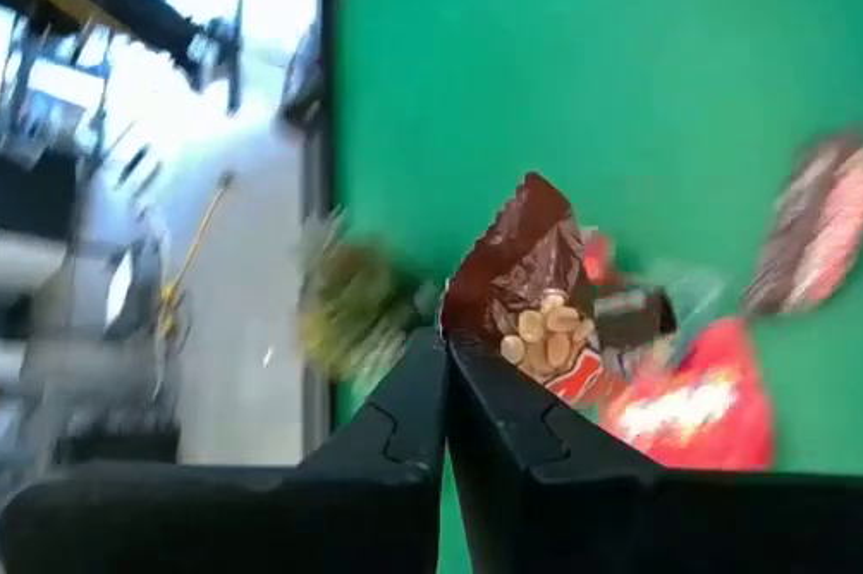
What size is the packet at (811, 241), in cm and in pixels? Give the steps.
Physical span ~ 9.1 cm
Opposite edges: (780, 311), (859, 134)
Apparent span = sqrt((859 - 780)**2 + (311 - 134)**2) = 194 px
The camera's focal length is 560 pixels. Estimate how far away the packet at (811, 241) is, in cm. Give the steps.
Distance from the camera = focal length * physical span / apparent span = 560 * 9.1 / 194 = 26.3 cm
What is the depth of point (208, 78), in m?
3.26
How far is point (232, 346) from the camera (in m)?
2.54
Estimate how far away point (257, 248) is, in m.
2.52
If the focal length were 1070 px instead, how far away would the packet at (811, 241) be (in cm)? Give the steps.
Distance from the camera = focal length * physical span / apparent span = 1070 * 9.1 / 194 = 50.2 cm
